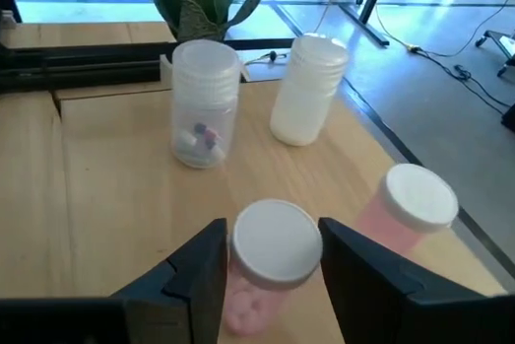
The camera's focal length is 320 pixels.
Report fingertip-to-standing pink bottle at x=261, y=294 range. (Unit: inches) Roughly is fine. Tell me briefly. 1 inch from the fingertips.
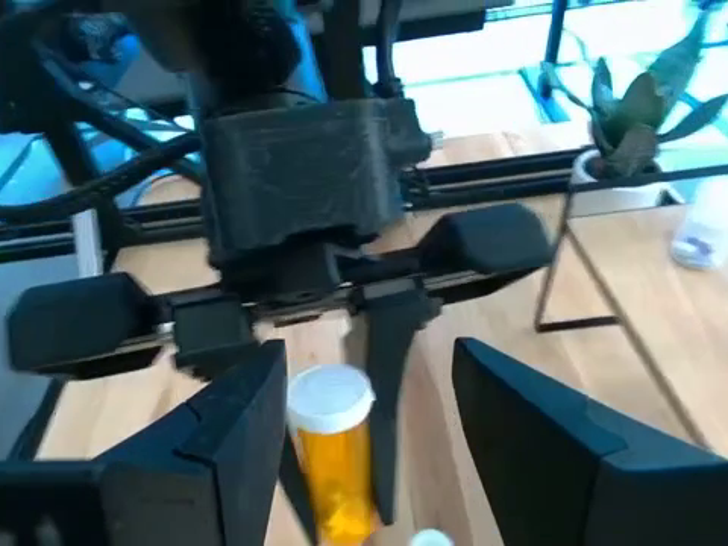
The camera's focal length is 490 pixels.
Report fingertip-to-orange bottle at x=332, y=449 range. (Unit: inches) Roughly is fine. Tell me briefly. 3 inches from the fingertips.
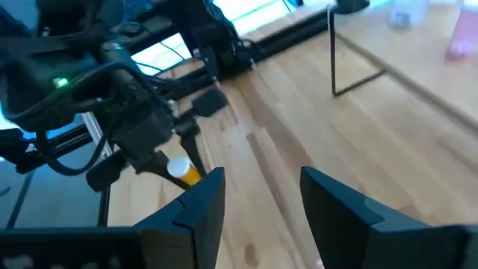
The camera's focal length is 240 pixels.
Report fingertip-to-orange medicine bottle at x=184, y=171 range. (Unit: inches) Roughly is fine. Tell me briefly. 7 inches from the fingertips.
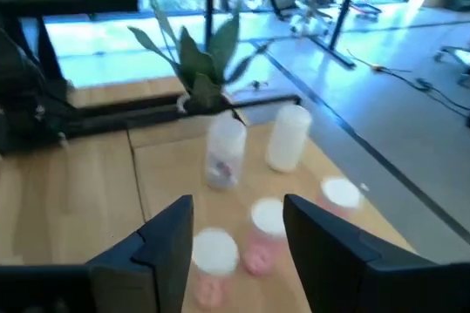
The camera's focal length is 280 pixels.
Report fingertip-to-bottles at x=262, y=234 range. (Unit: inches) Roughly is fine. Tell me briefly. 3 inches from the fingertips.
